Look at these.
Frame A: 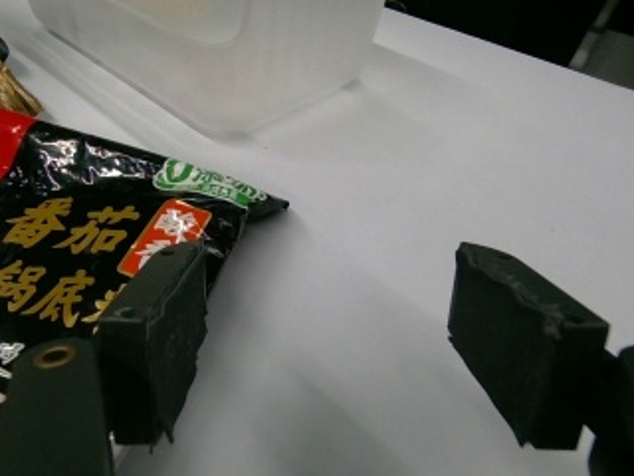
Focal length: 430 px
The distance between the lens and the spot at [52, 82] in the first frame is 10 in.
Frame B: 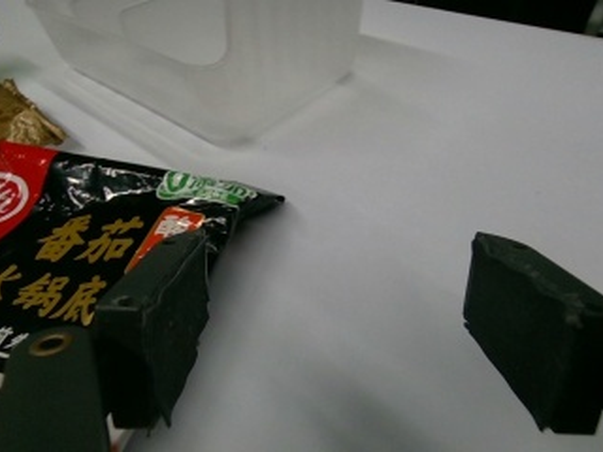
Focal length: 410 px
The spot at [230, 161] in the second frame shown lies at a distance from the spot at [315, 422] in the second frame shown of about 6 in.
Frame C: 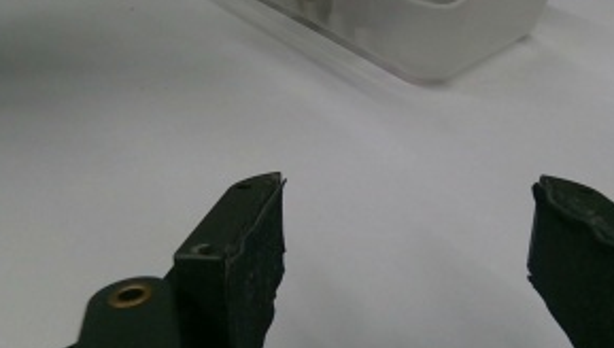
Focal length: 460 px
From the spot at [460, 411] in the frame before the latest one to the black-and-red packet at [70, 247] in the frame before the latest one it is 6 in.
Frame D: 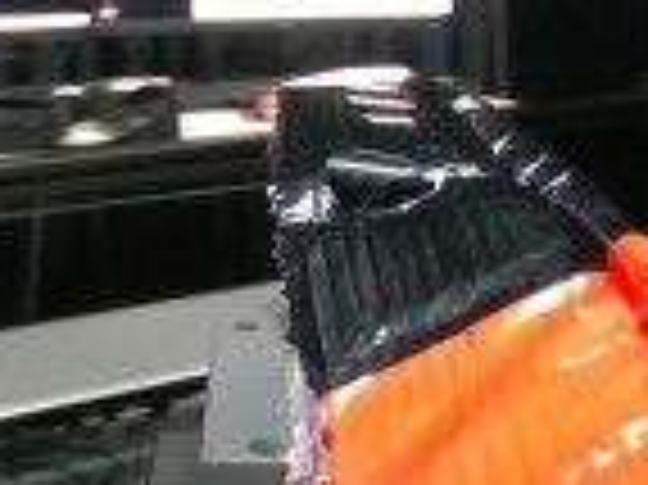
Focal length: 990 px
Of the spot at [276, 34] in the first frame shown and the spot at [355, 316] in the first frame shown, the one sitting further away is the spot at [276, 34] in the first frame shown.
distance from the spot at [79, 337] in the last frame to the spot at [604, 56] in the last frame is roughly 37 in
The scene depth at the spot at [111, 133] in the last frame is 46 in.
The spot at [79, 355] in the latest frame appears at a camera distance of 65 in.
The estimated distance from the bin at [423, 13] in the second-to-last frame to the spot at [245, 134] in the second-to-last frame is 4 in.
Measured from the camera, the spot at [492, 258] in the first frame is 4 in away.
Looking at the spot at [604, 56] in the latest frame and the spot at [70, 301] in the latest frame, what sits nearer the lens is the spot at [604, 56] in the latest frame.
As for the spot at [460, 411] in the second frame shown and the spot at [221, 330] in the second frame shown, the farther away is the spot at [221, 330] in the second frame shown.
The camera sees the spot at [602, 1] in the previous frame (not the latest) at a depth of 14 in.
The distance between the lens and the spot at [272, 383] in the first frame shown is 5 in.
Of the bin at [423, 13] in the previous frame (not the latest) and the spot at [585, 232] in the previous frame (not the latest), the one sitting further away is the bin at [423, 13] in the previous frame (not the latest).
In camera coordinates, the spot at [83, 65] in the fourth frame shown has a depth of 68 in.
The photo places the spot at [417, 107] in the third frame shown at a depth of 10 in.
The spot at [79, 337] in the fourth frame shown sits 64 in from the camera.
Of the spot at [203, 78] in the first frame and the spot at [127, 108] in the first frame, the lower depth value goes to the spot at [203, 78] in the first frame.
